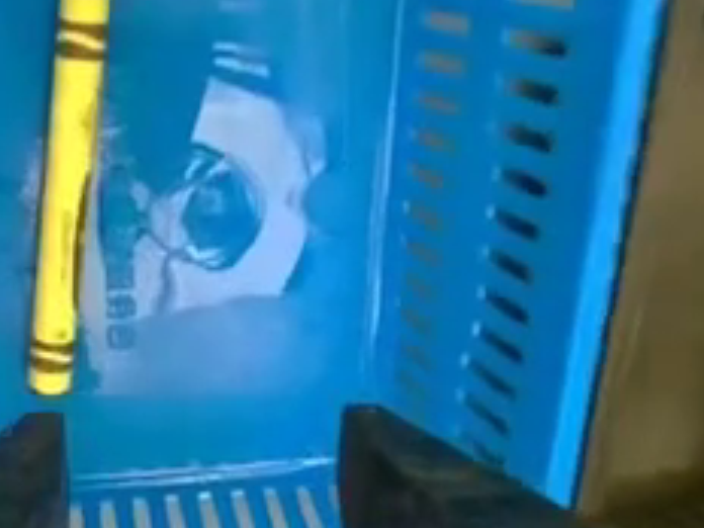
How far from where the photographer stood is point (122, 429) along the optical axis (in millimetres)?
203

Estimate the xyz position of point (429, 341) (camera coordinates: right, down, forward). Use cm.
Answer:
(1.4, 1.5, 19.8)

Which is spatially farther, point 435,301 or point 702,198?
point 702,198

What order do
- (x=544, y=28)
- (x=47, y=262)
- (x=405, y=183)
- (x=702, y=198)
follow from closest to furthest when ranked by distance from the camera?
(x=544, y=28) < (x=47, y=262) < (x=405, y=183) < (x=702, y=198)

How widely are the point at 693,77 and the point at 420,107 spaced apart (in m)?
0.057

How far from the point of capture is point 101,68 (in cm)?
17.0

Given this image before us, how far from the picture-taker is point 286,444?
0.217 m

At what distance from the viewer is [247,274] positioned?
200mm

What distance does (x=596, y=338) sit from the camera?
16.1 cm

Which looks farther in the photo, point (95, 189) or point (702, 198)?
point (702, 198)

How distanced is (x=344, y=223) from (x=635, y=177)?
62 mm

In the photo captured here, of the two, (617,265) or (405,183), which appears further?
(405,183)

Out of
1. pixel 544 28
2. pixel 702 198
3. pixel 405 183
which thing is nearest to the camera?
pixel 544 28

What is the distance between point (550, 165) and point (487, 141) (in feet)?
0.054

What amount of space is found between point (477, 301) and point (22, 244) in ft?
0.274

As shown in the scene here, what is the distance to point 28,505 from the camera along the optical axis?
3.03 inches

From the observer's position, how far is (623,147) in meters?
0.150

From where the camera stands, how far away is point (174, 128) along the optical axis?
185 mm

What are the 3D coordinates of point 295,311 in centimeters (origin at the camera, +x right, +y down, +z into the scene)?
(-1.2, 1.0, 20.6)

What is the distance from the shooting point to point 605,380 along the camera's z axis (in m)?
0.169

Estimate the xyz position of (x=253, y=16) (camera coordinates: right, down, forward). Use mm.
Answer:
(-18, -45, 183)

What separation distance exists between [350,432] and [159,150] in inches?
3.84
